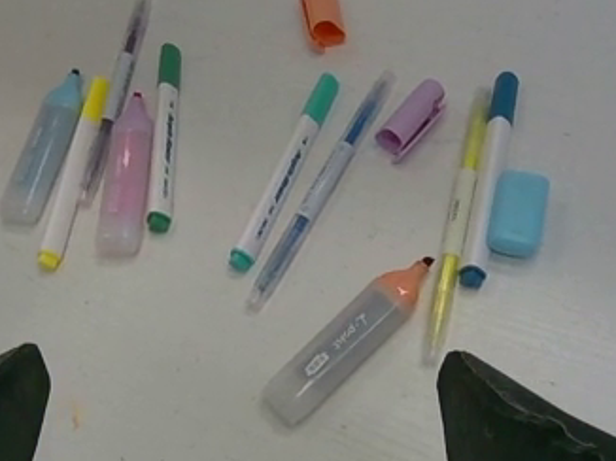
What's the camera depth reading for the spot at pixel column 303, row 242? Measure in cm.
38.0 cm
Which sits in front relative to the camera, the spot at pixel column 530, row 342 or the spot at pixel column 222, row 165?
the spot at pixel column 530, row 342
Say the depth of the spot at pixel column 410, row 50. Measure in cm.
42.9 cm
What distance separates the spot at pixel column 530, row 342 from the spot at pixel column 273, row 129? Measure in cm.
17.9 cm
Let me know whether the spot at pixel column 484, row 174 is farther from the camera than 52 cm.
no
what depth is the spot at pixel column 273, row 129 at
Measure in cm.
41.7 cm
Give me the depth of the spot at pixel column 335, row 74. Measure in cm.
42.9 cm
